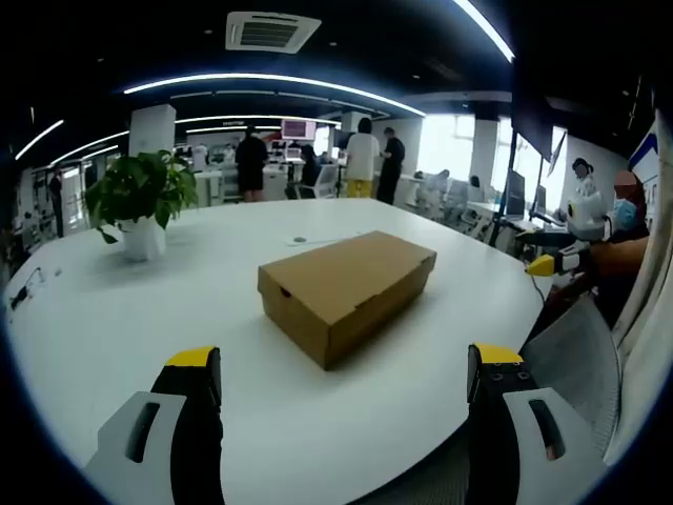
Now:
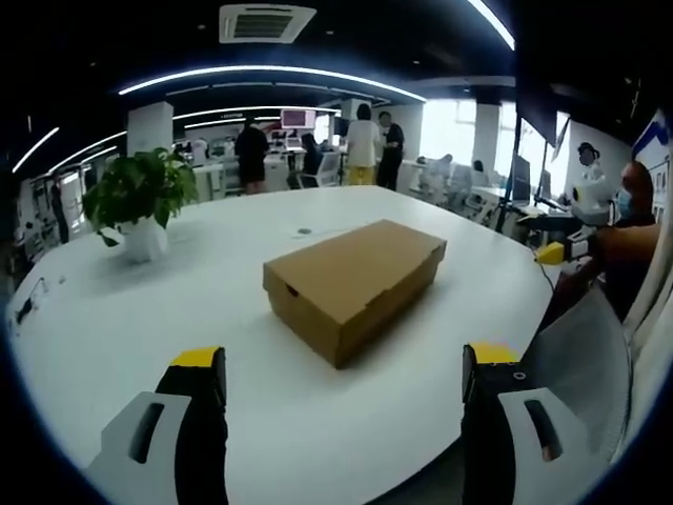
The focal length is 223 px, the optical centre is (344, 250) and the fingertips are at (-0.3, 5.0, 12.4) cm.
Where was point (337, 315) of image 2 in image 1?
[326, 316]
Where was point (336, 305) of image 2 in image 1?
[326, 306]
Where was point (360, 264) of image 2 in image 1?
[351, 270]
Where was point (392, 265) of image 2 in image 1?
[382, 273]
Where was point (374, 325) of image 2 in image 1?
[363, 329]
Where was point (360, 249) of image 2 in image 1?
[352, 257]
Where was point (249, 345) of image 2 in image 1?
[243, 346]
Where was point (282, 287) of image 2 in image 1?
[275, 289]
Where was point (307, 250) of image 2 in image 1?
[301, 256]
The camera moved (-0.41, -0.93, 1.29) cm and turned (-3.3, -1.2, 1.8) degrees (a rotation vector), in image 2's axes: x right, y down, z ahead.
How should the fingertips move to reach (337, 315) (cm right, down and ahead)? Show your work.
In image 1: (326, 316)
Lens distortion: small
Without the rotation = (326, 316) rotated by (3.3, 1.2, -1.8) degrees = (333, 303)
Disparity in y = 303 − 315 = -12 px
Pixels from centre = 303 − 250 = 53 px
Depth = (focal length × move down − pixels from centre × move ahead) ÷ disparity = (223 × (-0.93) − 53 × 1.29) ÷ (-12) = (-207.39 − 68.37) ÷ (-12) = -275.76 ÷ (-12) = 23.0 cm
Right of the camera = (x − centre x) × depth ÷ focal length = (337 − 344) × 23.0 ÷ 223 = -0.7 cm
Down from the camera = (y − centre y) × depth ÷ focal length = (315 − 250) × 23.0 ÷ 223 = 6.7 cm
Offset = (right, down, depth) − fingertips = (-0.7, 6.7, 23.0) − (-0.3, 5.0, 12.4) = (-0.4, 1.7, 10.6) cm
Between the fingers? no
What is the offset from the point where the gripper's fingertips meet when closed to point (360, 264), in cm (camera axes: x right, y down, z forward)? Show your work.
In image 1: (351, 270)
Lens distortion: small
Without the rotation = (351, 270) rotated by (3.3, 1.2, -1.8) degrees = (356, 257)
Disparity in y = 257 − 264 = -7 px, too small to triangulate
Depth ≈ 31.3 cm
Right of the camera = (x − centre x) × depth ÷ focal length = (360 − 344) × 31.3 ÷ 223 = 2.2 cm
Down from the camera = (y − centre y) × depth ÷ focal length = (264 − 250) × 31.3 ÷ 223 = 2.0 cm
Offset = (right, down, depth) − fingertips = (2.2, 2.0, 31.3) − (-0.3, 5.0, 12.4) = (2.5, -3.0, 18.9) cm
Between the fingers? no
